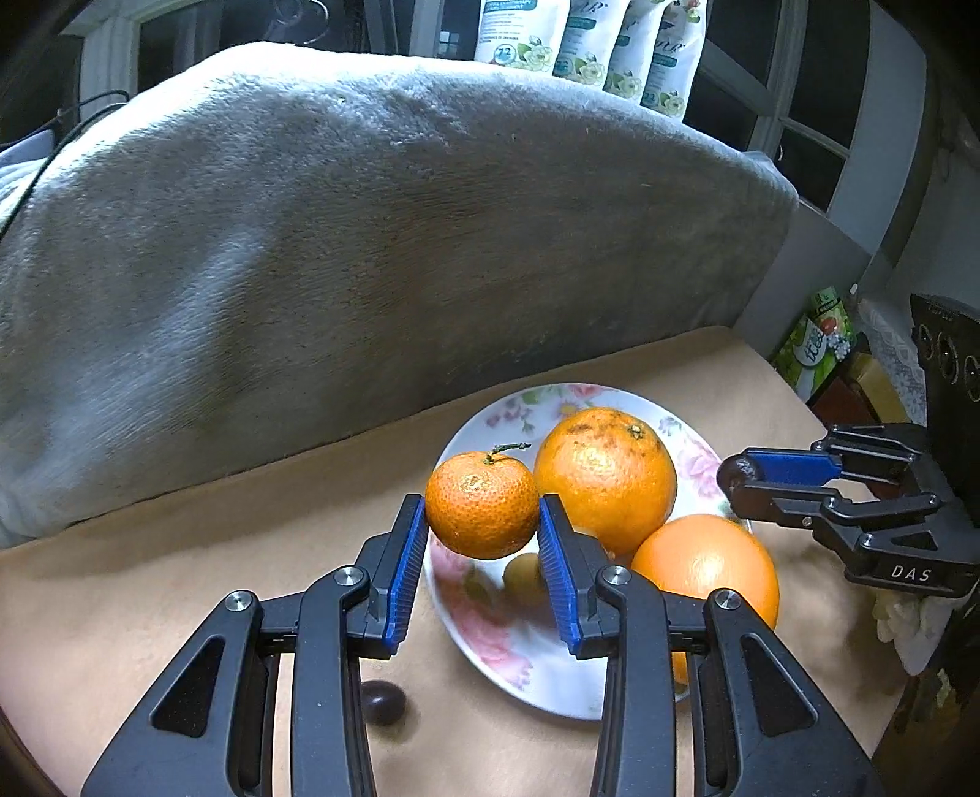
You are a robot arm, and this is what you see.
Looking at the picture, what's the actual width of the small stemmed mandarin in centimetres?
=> 3.3 cm
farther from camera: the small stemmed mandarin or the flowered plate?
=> the flowered plate
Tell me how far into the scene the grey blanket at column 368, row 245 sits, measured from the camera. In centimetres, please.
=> 11.7 cm
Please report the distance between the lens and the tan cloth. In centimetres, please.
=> 14.1 cm
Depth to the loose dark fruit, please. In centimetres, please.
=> 10.9 cm
